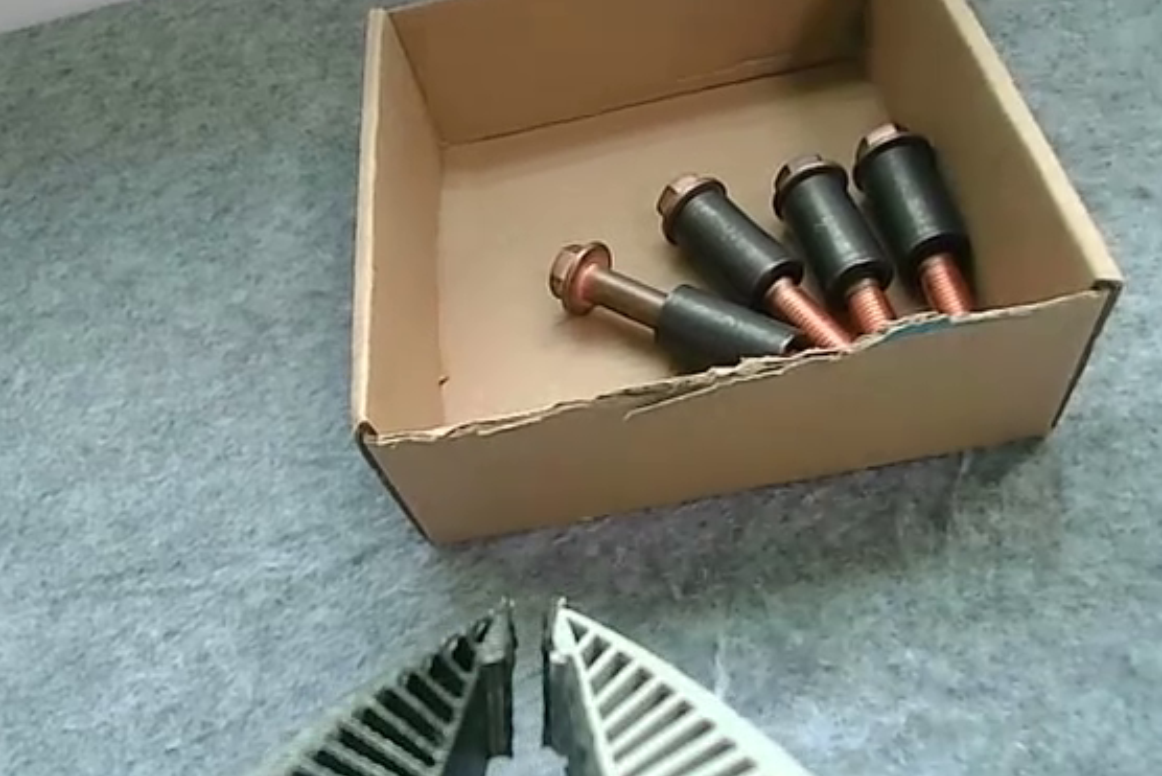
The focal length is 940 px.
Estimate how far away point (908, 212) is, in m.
0.239
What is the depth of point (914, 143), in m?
0.249
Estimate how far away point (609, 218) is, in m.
0.282
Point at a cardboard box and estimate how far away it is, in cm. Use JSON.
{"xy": [533, 107], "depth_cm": 30.2}
